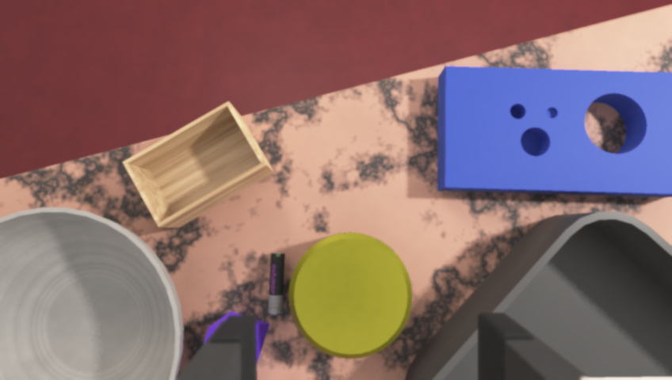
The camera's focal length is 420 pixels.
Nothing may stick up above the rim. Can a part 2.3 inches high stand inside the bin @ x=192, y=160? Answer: no
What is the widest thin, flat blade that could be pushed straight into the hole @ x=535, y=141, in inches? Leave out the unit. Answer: 0.9
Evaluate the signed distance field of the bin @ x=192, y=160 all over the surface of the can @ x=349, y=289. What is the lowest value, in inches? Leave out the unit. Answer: 2.5
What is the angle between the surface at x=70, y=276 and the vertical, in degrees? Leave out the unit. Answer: 81
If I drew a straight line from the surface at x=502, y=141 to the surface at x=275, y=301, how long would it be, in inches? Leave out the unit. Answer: 8.0
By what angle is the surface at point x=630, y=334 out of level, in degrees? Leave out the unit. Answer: 0
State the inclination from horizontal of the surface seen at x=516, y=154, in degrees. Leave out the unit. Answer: 0
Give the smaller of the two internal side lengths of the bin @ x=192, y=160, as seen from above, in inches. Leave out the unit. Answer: 1.9
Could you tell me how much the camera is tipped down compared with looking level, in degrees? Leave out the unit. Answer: 84
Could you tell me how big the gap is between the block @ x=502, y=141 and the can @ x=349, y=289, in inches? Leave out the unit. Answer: 2.3
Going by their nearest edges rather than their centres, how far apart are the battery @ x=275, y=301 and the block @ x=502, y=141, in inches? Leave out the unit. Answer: 5.0
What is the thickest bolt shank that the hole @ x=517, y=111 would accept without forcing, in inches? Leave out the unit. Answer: 0.5
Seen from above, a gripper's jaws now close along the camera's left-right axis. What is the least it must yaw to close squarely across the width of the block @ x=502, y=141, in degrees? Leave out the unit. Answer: 88
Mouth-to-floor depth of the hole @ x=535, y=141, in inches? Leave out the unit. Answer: 0.6
